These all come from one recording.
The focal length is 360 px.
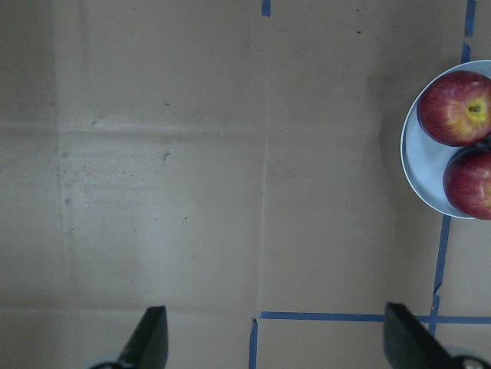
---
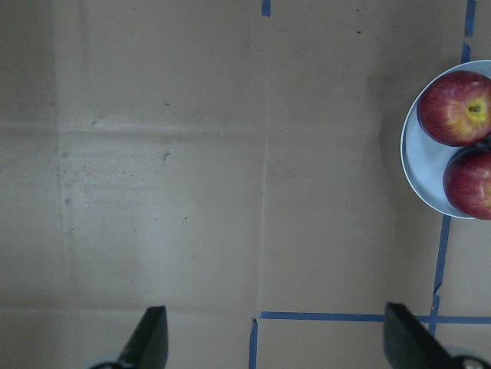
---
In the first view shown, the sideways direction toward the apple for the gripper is right.
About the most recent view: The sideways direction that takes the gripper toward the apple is right.
